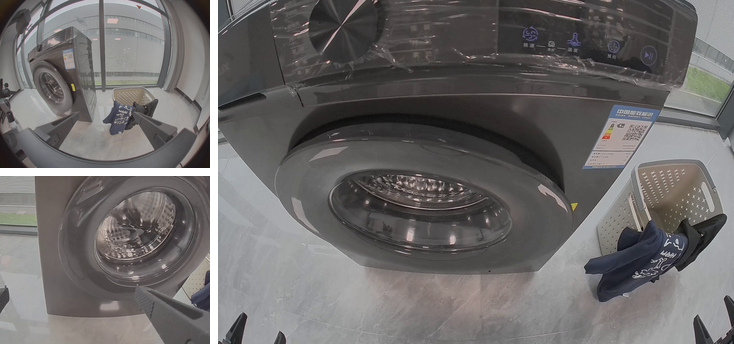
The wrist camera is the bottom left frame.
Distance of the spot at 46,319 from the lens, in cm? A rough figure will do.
The depth is 61 cm.

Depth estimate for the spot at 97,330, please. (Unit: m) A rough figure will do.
Somewhere near 0.63 m.

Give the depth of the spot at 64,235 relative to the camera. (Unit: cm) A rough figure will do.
Estimated at 29 cm.

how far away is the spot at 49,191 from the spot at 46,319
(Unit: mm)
It comes to 582 mm.

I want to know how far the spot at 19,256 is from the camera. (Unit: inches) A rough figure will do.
Maybe 33 in.

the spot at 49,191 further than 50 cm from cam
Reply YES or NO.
NO

